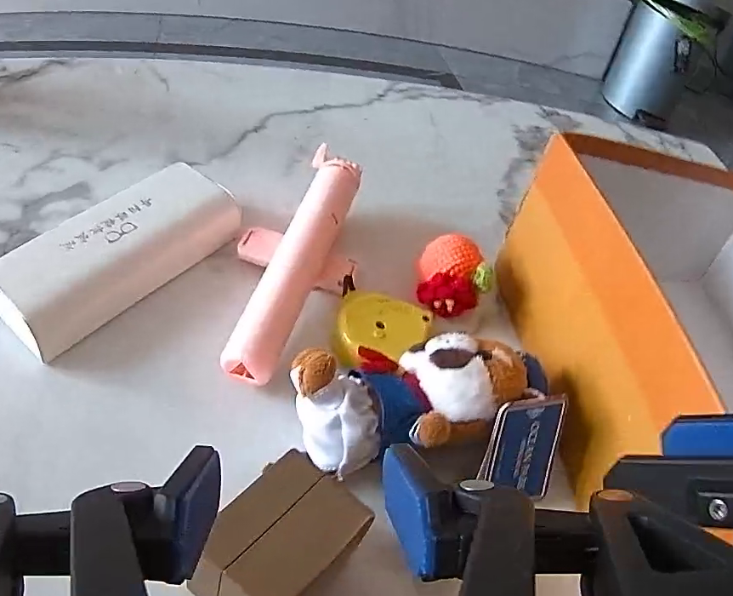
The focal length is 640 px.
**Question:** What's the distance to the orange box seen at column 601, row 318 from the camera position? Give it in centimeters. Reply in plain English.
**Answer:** The range from the camera to the orange box seen at column 601, row 318 is 31.6 cm.

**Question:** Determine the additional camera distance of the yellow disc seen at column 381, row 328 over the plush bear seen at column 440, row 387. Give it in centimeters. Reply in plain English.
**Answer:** Compared with the plush bear seen at column 440, row 387, the yellow disc seen at column 381, row 328 is farther from the lens by 6.3 cm.

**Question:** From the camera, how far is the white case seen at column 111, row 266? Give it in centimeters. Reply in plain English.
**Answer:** In this image, the depth of the white case seen at column 111, row 266 is roughly 32.7 cm.

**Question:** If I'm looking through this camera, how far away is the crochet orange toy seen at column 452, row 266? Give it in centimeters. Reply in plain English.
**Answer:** The crochet orange toy seen at column 452, row 266 sits 38.3 cm from the camera.

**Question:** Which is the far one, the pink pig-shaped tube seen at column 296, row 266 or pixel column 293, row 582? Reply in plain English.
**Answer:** Depth comparison of the pink pig-shaped tube seen at column 296, row 266 and pixel column 293, row 582: the farther is the pink pig-shaped tube seen at column 296, row 266.

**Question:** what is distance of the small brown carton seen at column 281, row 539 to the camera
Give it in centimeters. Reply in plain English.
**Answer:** The distance between the camera and the small brown carton seen at column 281, row 539 comes out to 21.5 cm.

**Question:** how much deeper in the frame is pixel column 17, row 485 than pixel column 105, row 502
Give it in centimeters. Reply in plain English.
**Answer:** The range offset of pixel column 17, row 485 beyond pixel column 105, row 502 is 16.5 cm.

